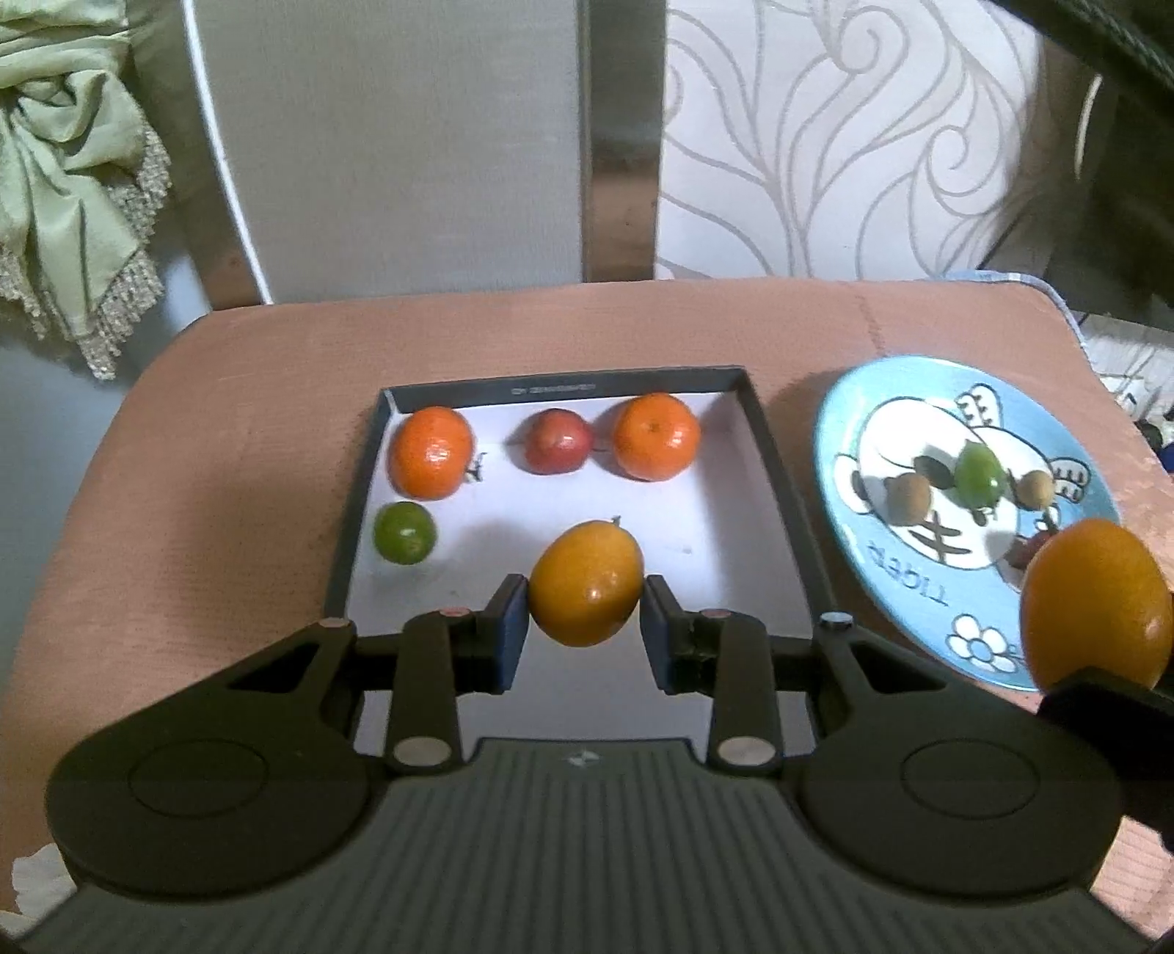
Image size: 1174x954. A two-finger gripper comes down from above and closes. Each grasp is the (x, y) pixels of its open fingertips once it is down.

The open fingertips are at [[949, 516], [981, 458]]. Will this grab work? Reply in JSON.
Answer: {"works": true}

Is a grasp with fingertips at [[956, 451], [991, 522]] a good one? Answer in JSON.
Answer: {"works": true}

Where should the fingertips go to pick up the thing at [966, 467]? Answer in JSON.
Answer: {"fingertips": [[929, 477], [1011, 499]]}

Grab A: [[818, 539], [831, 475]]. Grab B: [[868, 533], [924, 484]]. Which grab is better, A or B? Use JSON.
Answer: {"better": "B", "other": "misses"}

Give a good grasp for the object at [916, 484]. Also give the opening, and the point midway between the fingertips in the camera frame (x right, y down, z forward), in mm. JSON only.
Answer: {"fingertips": [[897, 564], [902, 464]], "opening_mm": 65, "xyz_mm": [154, 24, 236]}

